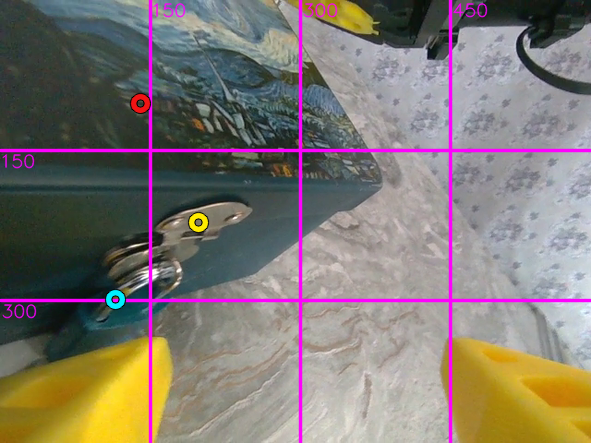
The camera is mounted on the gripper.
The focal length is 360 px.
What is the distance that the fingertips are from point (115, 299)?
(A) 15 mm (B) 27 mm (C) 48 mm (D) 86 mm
(C) 48 mm
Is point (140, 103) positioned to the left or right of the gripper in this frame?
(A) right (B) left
(B) left
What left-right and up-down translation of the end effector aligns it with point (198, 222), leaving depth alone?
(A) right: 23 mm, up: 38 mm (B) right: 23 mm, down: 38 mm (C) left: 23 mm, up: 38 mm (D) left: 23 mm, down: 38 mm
(C) left: 23 mm, up: 38 mm
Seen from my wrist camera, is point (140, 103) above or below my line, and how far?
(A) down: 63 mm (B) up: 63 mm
(B) up: 63 mm
